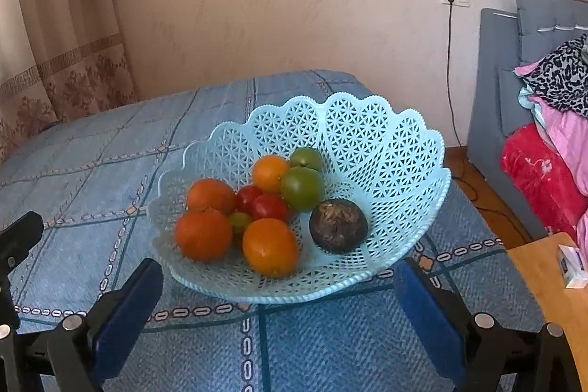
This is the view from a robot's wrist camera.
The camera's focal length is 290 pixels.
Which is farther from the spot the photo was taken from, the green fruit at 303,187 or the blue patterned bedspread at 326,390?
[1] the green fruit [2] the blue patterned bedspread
1
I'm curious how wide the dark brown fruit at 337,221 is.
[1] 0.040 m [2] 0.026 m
1
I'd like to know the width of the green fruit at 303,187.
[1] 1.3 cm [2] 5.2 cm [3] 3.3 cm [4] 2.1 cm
3
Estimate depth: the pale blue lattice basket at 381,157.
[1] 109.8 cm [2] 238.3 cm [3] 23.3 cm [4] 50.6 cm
3
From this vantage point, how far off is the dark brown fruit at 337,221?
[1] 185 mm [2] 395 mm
1
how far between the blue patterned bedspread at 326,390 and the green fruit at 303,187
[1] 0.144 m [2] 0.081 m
1
